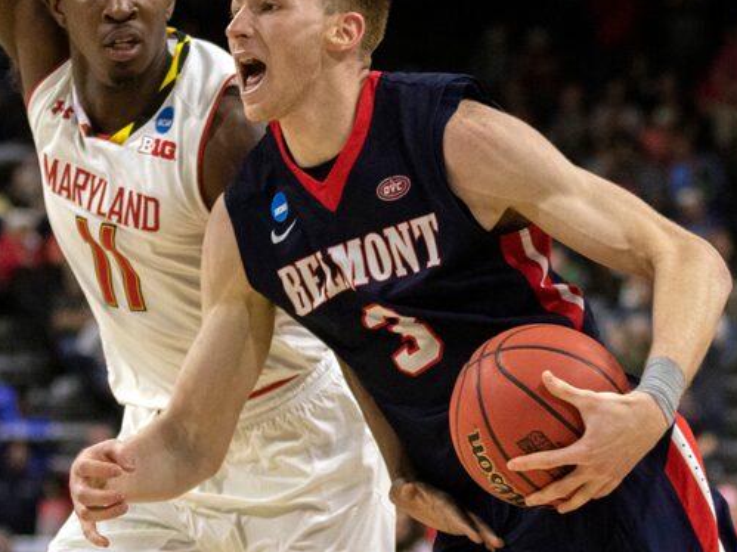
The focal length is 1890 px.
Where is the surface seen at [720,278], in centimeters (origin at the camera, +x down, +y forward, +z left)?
(0, 382, -71)

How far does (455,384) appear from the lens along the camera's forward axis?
3.98 m

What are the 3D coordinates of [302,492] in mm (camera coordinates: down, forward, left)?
(539, 4713, 166)

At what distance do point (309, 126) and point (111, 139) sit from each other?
2.45 feet

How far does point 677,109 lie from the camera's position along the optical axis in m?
18.4

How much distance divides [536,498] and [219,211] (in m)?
1.07

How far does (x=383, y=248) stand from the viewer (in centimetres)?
407

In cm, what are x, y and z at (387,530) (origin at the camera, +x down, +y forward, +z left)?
(65, 483, -5)

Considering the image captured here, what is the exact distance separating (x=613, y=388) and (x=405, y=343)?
1.76 ft

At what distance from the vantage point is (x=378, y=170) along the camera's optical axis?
4.09m

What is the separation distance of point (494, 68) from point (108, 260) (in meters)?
14.9

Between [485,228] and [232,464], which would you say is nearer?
[485,228]

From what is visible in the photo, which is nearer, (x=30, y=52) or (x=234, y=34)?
(x=234, y=34)

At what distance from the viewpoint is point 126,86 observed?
471 cm

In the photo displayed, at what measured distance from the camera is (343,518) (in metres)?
4.73

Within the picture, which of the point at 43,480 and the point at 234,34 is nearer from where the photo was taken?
the point at 234,34

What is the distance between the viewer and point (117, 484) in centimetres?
420

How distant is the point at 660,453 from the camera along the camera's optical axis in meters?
4.01

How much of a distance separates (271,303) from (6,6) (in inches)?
51.2

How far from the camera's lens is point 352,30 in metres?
4.25

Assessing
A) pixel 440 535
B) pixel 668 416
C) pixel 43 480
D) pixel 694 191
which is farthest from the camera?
pixel 694 191

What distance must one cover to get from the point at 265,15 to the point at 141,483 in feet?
3.56

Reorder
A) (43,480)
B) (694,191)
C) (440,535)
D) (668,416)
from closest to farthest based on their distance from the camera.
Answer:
1. (668,416)
2. (440,535)
3. (43,480)
4. (694,191)
